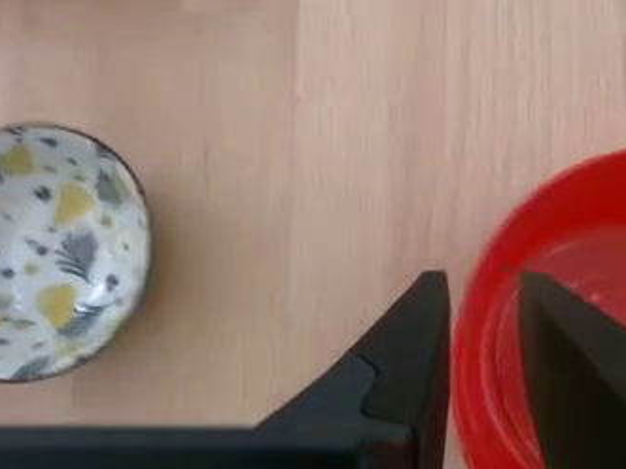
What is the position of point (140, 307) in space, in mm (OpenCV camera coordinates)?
(-95, 41, 370)

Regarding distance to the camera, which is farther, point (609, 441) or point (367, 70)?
point (367, 70)

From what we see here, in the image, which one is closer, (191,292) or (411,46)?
(411,46)

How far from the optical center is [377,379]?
0.067 metres

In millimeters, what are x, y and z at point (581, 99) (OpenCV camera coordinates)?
(97, -49, 209)

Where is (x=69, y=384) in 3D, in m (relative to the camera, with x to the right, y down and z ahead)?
(-0.132, 0.083, 0.369)

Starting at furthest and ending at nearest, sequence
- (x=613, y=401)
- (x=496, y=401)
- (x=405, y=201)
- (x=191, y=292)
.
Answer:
(x=191, y=292) → (x=405, y=201) → (x=496, y=401) → (x=613, y=401)

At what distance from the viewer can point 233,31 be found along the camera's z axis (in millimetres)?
388

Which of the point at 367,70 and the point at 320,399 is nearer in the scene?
the point at 320,399

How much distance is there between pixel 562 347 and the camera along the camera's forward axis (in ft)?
0.252

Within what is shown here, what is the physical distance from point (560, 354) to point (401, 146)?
0.472 ft

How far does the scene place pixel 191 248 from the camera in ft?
1.221

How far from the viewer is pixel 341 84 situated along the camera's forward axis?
21.9 cm

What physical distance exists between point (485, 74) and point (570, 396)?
162 millimetres

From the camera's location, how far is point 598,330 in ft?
0.247

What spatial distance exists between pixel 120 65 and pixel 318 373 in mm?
264

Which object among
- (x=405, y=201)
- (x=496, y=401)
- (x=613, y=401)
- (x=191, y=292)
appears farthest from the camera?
(x=191, y=292)

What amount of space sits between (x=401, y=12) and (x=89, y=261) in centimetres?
23.3

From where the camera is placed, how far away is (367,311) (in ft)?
0.683

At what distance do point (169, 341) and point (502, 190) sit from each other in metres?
0.228

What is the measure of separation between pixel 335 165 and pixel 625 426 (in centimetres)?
16.4

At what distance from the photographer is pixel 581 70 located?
211 mm

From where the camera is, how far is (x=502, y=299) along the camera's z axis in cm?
18.3
